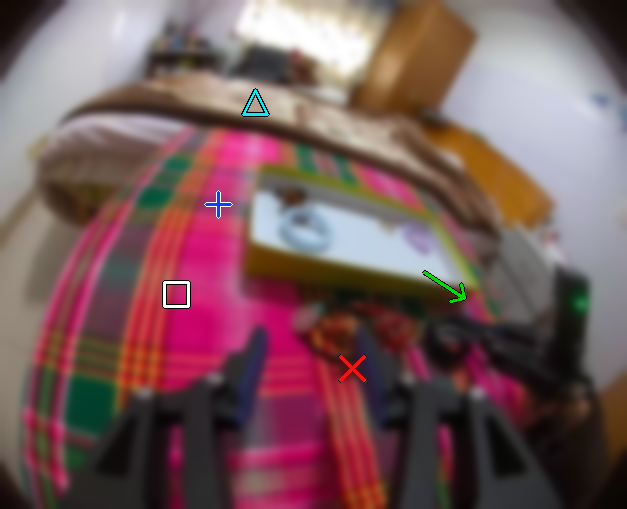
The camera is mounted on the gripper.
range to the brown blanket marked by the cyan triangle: 32.3 inches
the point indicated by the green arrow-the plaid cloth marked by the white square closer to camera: the plaid cloth marked by the white square
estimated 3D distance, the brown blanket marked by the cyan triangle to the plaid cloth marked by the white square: 39.1 inches
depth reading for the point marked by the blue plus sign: 9.2 inches
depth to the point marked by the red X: 6.6 inches
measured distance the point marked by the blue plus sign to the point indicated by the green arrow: 12.4 inches
